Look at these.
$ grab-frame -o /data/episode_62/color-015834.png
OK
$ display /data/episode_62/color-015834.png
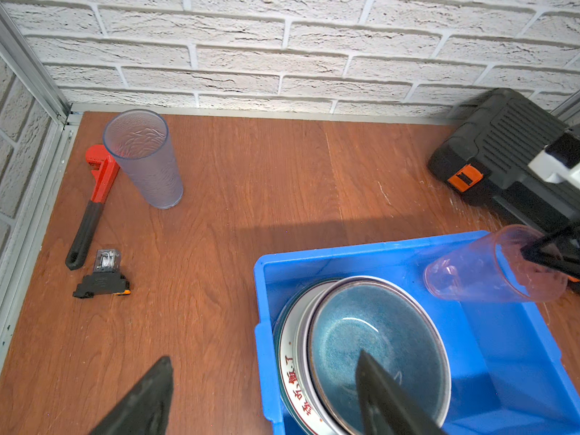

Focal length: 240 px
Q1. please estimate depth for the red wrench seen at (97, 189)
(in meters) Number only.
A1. 0.399

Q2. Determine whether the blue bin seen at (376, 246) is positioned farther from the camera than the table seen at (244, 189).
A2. No.

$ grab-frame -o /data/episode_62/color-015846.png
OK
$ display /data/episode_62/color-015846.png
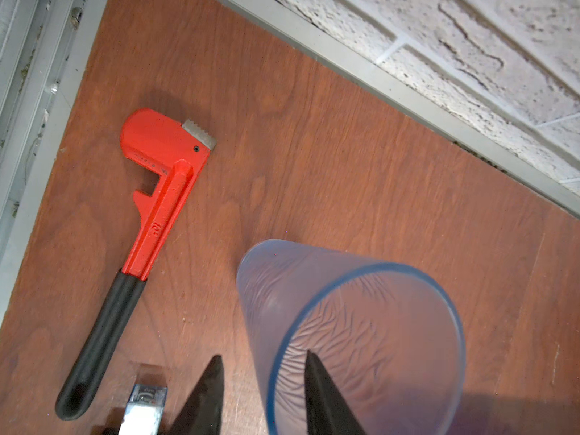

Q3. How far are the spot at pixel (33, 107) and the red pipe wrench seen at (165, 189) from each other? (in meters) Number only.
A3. 0.123

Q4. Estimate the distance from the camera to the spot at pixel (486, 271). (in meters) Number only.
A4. 0.320

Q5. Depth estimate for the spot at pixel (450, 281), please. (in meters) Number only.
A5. 0.300

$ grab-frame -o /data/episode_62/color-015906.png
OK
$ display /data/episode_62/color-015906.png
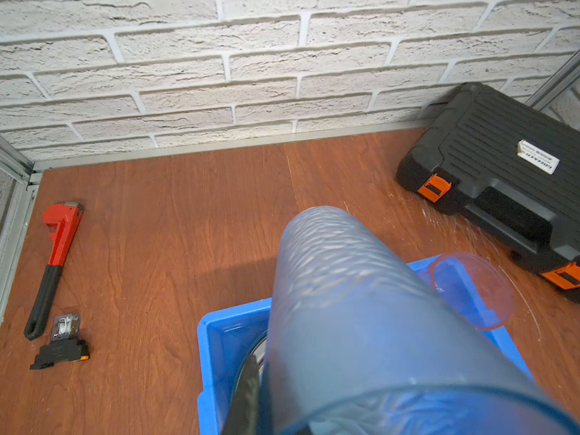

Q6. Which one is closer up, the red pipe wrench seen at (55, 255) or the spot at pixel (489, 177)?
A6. red pipe wrench seen at (55, 255)

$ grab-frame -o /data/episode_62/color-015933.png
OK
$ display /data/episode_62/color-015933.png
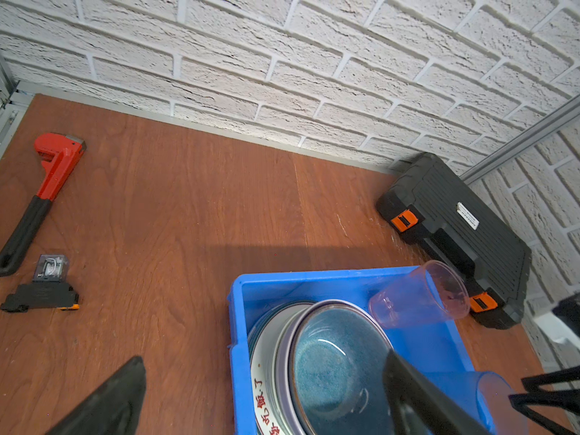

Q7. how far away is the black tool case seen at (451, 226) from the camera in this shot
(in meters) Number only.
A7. 0.609

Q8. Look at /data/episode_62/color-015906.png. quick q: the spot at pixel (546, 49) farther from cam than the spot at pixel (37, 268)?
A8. Yes.

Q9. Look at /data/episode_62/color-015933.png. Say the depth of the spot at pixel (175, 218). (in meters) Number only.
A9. 0.411

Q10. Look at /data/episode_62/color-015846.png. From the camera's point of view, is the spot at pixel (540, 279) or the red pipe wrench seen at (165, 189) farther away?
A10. spot at pixel (540, 279)

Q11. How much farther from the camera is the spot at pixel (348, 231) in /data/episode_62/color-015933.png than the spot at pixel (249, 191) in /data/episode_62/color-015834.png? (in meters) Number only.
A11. 0.106

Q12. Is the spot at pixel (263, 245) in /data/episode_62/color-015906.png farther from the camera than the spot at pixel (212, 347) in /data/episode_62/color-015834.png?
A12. Yes.

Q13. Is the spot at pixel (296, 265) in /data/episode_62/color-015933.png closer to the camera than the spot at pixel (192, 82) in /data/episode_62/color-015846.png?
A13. No.

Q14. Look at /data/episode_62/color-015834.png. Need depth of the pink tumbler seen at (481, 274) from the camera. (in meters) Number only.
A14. 0.329

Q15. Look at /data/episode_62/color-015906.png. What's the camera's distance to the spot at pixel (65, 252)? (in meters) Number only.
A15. 0.396

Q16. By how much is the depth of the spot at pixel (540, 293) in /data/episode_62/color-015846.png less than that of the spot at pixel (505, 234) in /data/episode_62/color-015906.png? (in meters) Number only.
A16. 0.089

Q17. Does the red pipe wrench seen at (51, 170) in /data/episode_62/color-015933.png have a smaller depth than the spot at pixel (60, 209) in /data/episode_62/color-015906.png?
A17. Yes.

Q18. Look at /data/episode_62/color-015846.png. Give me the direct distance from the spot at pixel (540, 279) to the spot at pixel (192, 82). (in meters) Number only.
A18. 0.470

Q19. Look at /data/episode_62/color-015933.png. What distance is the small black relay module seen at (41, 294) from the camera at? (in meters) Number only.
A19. 0.268

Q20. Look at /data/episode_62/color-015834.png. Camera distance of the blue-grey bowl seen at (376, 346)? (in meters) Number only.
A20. 0.307

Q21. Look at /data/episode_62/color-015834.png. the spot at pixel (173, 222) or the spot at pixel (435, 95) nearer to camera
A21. spot at pixel (173, 222)

